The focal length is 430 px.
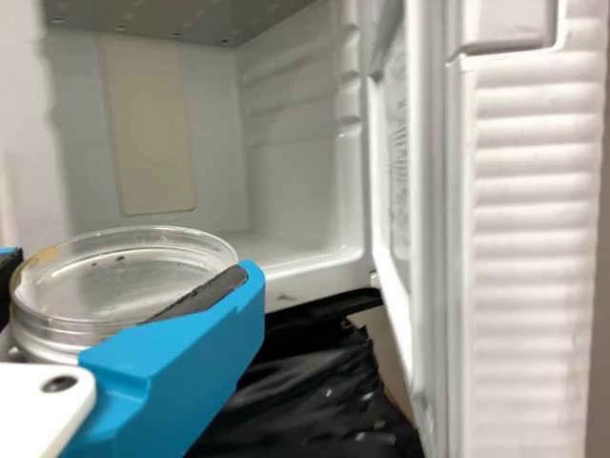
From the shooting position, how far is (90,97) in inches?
20.07

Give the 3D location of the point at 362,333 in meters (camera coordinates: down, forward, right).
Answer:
(0.108, 0.442, 0.060)

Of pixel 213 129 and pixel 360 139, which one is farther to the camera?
pixel 213 129

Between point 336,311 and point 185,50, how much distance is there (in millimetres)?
393

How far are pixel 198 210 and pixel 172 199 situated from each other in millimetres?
41

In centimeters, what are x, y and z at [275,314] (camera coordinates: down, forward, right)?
(8.3, 41.4, -2.8)

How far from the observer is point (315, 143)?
0.493 meters

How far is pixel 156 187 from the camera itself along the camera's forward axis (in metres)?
0.566

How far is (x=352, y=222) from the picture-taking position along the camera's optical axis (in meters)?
0.459

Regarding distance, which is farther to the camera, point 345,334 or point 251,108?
point 251,108

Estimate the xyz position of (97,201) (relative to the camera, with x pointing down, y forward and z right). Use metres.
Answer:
(-0.032, 0.526, -0.252)

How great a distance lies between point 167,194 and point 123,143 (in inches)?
3.23

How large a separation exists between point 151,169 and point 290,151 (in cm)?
18.4

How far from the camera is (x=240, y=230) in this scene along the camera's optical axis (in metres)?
0.636

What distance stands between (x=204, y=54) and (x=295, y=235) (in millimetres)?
276

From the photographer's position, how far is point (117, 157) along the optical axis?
53.5cm

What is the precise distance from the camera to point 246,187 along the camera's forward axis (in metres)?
0.632

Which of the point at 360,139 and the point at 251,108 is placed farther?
the point at 251,108

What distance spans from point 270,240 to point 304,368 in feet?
0.693

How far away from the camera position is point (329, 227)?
0.483m

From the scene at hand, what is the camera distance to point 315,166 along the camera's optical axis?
1.620 feet
